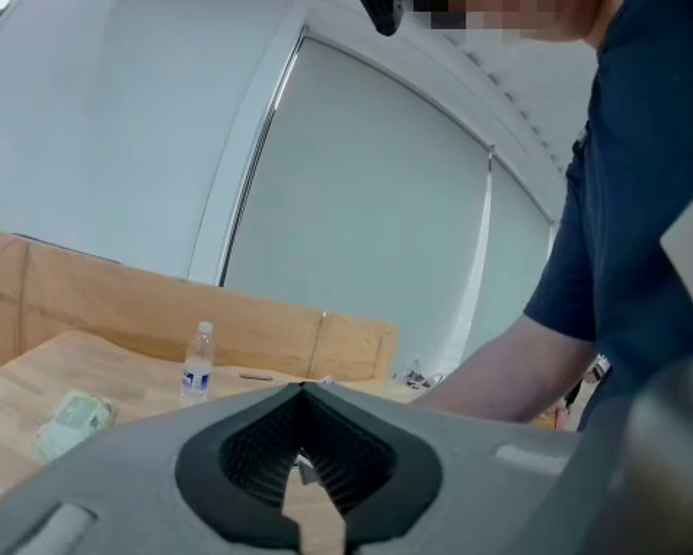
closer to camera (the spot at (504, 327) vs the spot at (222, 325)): The spot at (222, 325)
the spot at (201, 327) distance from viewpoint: 0.418 m
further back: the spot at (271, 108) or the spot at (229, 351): The spot at (271, 108)
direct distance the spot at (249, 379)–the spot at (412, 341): 1.130 m
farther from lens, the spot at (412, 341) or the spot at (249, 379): The spot at (412, 341)
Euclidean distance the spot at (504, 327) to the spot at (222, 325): 2.460 m
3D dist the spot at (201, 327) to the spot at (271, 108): 1.087 m
